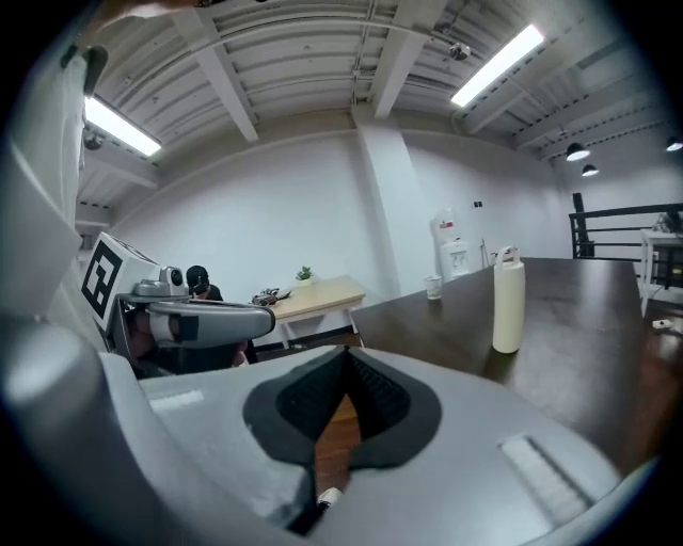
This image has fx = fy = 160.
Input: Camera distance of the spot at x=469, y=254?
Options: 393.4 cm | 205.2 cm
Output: 205.2 cm
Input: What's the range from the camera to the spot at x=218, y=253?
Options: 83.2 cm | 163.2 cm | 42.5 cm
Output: 163.2 cm
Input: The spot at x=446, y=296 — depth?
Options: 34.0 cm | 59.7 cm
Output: 59.7 cm
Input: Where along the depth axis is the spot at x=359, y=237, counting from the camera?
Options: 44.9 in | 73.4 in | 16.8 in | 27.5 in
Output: 73.4 in
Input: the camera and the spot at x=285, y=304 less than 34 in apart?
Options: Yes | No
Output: No
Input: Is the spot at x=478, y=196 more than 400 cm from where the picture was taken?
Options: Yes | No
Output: No
